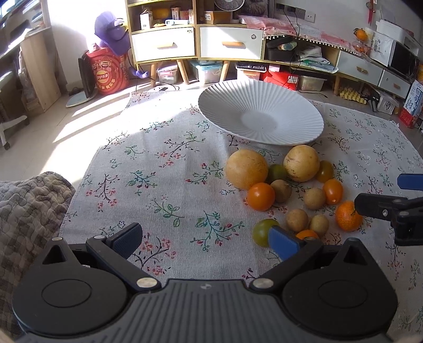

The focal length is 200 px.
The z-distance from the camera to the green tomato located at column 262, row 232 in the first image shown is 17.3 centimetres.
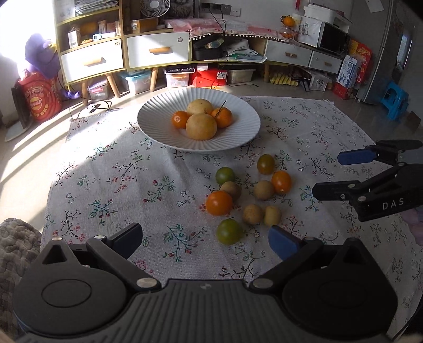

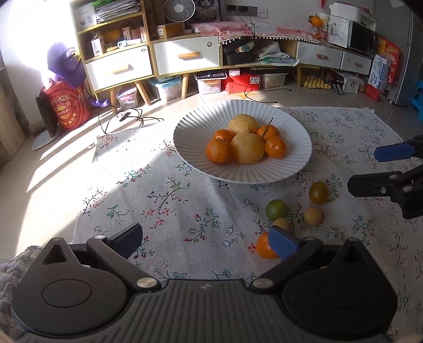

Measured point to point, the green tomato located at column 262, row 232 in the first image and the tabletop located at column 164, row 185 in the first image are 12.2 centimetres apart.
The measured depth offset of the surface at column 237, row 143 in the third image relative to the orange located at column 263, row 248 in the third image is 8.0 centimetres.
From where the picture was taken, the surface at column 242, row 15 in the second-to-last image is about 104.1 centimetres away.
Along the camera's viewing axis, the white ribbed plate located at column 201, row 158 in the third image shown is 25.8 centimetres out.
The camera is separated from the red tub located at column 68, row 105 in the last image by 91.9 centimetres.
